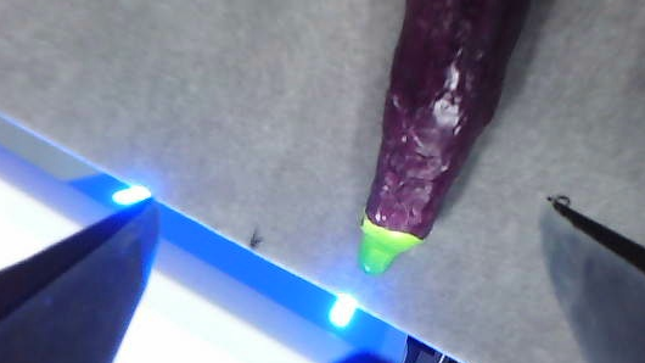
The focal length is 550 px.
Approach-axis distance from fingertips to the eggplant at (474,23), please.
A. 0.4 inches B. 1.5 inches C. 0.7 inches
B.
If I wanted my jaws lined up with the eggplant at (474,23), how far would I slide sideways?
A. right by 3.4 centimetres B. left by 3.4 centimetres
A.
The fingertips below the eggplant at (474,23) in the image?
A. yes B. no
A.
